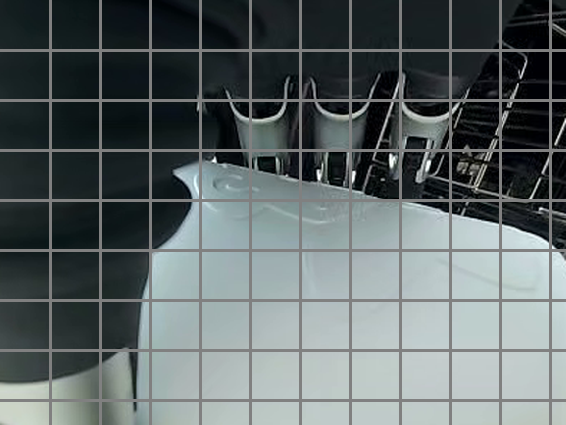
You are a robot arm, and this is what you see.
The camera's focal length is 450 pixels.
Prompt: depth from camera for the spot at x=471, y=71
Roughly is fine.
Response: 4 in.

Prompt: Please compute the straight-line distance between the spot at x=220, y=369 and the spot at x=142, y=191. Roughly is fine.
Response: 2 in.

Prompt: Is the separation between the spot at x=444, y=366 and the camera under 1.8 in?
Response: No.

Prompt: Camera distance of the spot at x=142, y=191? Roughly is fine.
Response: 3 in.

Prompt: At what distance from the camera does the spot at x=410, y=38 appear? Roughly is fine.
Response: 3 in.

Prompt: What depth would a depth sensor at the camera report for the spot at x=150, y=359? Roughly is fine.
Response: 4 in.

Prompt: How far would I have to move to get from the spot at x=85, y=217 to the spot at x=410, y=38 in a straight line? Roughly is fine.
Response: 2 in.

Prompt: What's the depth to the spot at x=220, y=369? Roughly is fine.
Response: 4 in.

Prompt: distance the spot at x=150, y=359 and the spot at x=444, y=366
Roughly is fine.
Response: 3 in.

